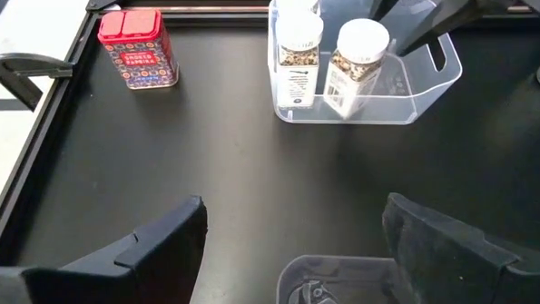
Prompt: Answer this for the image: the surface at (40, 258) closer to the camera than the surface at (344, 13)? Yes or no?
Response: yes

Prompt: Estimate how far the surface at (40, 258) lies from the red tin at (139, 47) in the physical scene.
Response: 24cm

Prompt: Does the camera see the surface at (326, 50) at a greater distance than the red tin at (139, 47)? Yes or no?
Response: yes

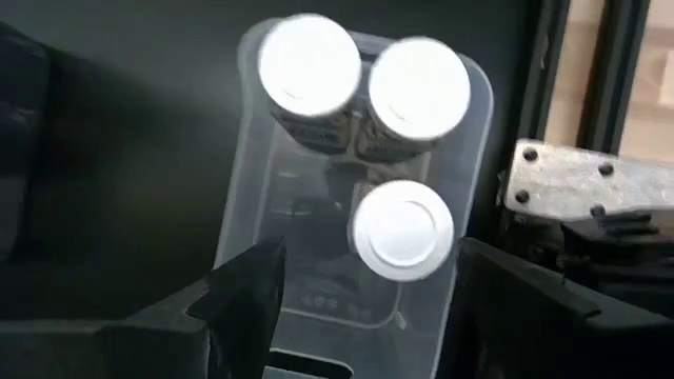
Prompt: Answer this for the image: the jars at (403, 228) closer to the camera than the surface at (405, 347)? Yes or no?
Response: yes

Prompt: Estimate how far the surface at (405, 347) lies from the jars at (403, 228) in the physical scene.
Response: 11cm

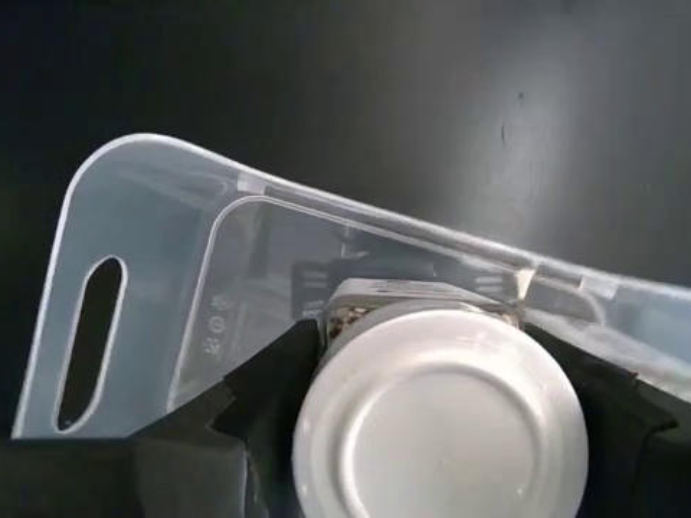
Prompt: Answer this for the image: the surface at (602, 484) closer to the camera than the surface at (9, 276)? Yes or no?
Response: yes

Prompt: Estimate how far the surface at (9, 276) lies from the white-lidded jar at (439, 415) in the physical scene.
Response: 22cm

